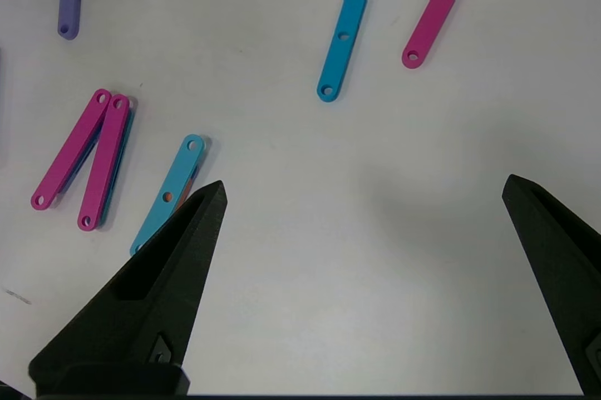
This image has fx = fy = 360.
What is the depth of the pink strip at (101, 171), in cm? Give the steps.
Actual size ≈ 12.8 cm
Edges: (86, 230), (122, 95)
Size in pixels = √((122 − 86)² + (230 − 95)²) = 140 px
Distance from the camera = focal length × actual size ÷ size in pixels = 360 × 12.8 ÷ 140 = 32.9 cm
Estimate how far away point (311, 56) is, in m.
0.318
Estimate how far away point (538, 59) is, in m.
0.283
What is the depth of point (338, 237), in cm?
29.0
